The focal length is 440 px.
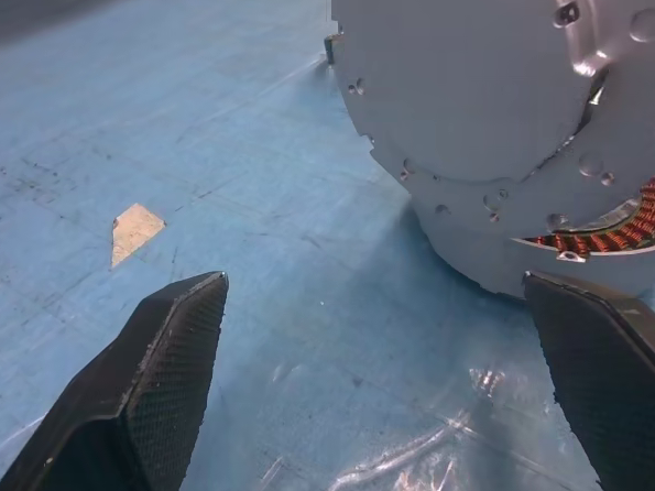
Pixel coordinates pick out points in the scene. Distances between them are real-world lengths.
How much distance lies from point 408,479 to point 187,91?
0.248 m

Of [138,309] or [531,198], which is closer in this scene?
[138,309]

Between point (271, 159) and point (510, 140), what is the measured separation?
0.140m

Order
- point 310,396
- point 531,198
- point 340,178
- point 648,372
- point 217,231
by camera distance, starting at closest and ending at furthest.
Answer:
point 648,372 < point 531,198 < point 310,396 < point 217,231 < point 340,178

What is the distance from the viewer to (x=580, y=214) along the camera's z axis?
0.098 m

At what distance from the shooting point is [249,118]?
0.800ft

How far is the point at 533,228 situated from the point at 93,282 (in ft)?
0.499

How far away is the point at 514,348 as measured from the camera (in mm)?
135

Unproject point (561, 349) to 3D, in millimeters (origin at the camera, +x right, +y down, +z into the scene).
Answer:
(47, 21, 86)

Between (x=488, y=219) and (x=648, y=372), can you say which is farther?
(x=488, y=219)

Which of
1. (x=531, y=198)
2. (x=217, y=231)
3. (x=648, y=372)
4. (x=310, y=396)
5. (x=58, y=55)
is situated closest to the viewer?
(x=648, y=372)

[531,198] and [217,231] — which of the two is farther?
[217,231]

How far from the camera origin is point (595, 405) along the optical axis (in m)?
0.075

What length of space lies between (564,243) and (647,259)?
2.2 cm

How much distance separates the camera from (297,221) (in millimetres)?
181

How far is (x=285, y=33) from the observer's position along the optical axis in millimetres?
330

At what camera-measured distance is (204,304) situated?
0.091 m

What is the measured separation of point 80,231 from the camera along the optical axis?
0.603 feet

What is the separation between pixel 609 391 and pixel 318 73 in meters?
0.254

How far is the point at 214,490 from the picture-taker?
111 millimetres

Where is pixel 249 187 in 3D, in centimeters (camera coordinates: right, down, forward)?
(-3.6, -2.6, 19.9)

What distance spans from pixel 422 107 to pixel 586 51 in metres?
0.039

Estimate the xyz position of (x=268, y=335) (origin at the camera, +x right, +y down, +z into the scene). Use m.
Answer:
(-0.020, 0.030, 0.143)
